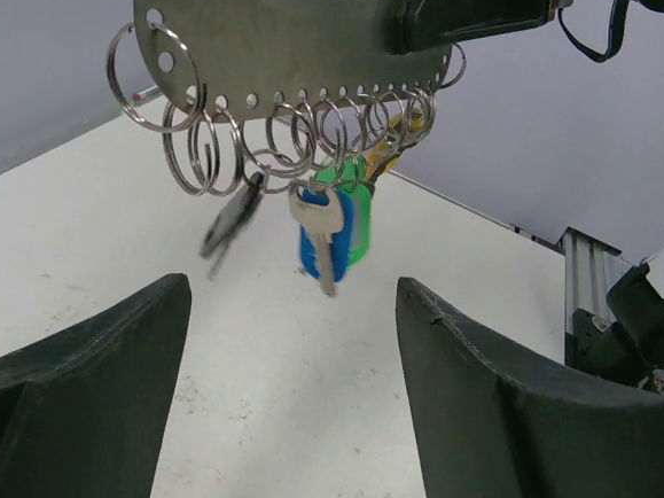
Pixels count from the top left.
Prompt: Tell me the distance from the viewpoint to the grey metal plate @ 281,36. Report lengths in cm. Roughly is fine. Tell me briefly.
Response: 13 centimetres or so.

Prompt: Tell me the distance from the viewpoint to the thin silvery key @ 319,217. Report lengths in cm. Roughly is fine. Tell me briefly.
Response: 18 centimetres or so.

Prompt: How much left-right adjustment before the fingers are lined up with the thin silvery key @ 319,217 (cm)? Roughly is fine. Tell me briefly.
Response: 1 centimetre right.

